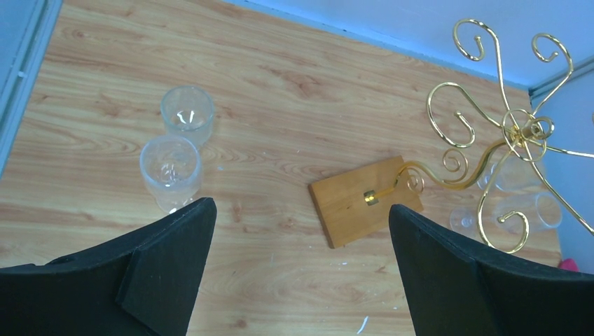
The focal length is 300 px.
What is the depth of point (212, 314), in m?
0.447
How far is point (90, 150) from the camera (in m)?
0.452
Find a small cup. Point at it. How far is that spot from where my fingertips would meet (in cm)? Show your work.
Where the fingertips would meet: at (300, 208), depth ~ 14.9 cm
Small cup: at (169, 157), depth ~ 33.2 cm
Forward = object depth - fingertip depth = 33.2 - 14.9 = 18.3 cm
Right of the fingertips ~ -14.5 cm
Down from the fingertips ~ -3.4 cm
Distance = sqrt(forward**2 + right**2 + down**2) = sqrt(18.3**2 + (-14.5)**2 + (-3.4)**2) = 23.6 cm
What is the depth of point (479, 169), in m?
0.346
